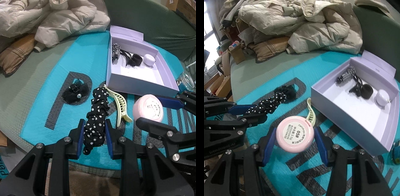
Operator: What's the spatial distance between point (295,143) and the round pink compact at (295,134)? Roughly is fine. Use a full sentence.
Robot: Measured in 3D, the distance from point (295,143) to the round pink compact at (295,134) is 1 centimeter.
Operator: Would you say the round pink compact at (295,134) or point (235,109) is farther from the camera? Use a full sentence.
Robot: Depth comparison of the round pink compact at (295,134) and point (235,109): the farther is point (235,109).
Operator: How far from the camera would you say point (295,143) is? Roughly is fine. Tell me briefly.
Robot: Point (295,143) appears at a camera distance of 10 centimeters.
Operator: Tell me how far it is between point (235,109) and point (356,58). Roughly is fine. Tell me briefly.
Robot: From point (235,109) to point (356,58) it is 41 centimeters.
Operator: Can you tell how far point (246,87) is from the camera? Roughly is fine. Tell me briefly.
Robot: By my estimate, point (246,87) is 33 centimeters from the camera.
Operator: Can you tell me whether point (244,79) or point (356,58) is closer to the camera? Use a full sentence.
Robot: Of point (244,79) and point (356,58), nearest the camera position is point (356,58).
